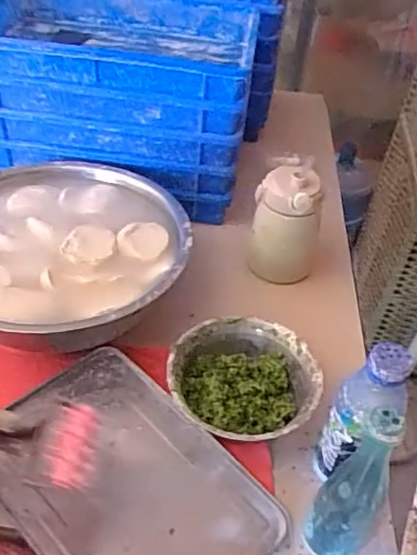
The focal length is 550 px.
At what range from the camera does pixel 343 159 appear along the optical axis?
6.271 ft

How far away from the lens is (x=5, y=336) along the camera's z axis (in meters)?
0.74

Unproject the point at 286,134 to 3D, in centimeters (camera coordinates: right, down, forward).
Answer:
(22.5, -41.2, 160.1)

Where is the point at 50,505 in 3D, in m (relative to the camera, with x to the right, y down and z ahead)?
(-0.178, 0.256, 0.600)

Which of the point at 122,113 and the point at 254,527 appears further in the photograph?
the point at 122,113

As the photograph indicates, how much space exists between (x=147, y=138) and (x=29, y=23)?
435 millimetres

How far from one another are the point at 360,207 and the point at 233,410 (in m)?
1.43

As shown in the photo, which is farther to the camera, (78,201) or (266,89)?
(266,89)

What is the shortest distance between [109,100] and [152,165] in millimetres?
126

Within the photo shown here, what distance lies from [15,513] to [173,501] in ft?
0.57

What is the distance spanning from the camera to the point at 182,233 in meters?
0.82

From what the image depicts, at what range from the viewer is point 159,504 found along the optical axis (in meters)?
0.61

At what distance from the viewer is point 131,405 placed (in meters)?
0.71

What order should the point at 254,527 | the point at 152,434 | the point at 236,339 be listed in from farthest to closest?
the point at 236,339 > the point at 152,434 > the point at 254,527

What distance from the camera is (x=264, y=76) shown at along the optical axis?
3.783 ft

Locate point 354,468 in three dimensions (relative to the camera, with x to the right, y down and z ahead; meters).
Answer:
(0.134, 0.176, 0.495)

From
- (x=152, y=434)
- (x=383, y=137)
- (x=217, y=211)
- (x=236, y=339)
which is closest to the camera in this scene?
(x=152, y=434)

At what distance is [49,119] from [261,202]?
388 mm

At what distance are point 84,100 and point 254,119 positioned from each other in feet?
1.40

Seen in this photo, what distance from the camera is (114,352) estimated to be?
757 mm

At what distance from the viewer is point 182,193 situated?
38.88 inches

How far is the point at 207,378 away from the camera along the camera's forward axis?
71.0 centimetres

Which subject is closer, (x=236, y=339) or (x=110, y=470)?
(x=110, y=470)
